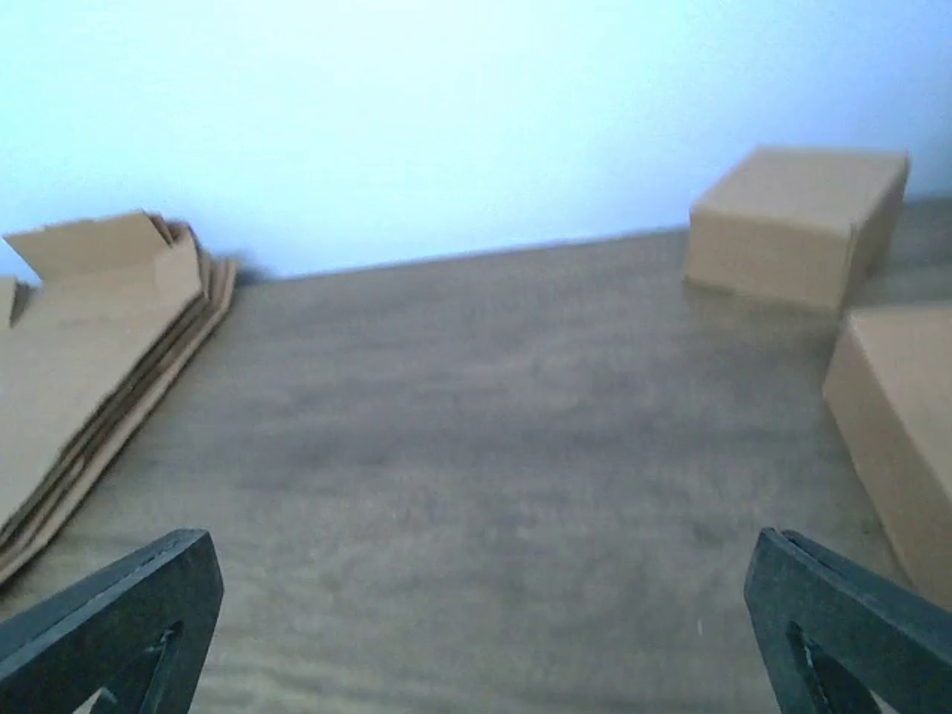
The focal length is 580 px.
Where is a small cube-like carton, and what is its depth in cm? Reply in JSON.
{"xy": [795, 226], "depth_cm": 35.5}
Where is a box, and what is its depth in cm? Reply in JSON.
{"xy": [887, 387], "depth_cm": 25.4}
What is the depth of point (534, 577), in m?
0.272
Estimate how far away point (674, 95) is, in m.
0.460
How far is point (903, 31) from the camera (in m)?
0.418
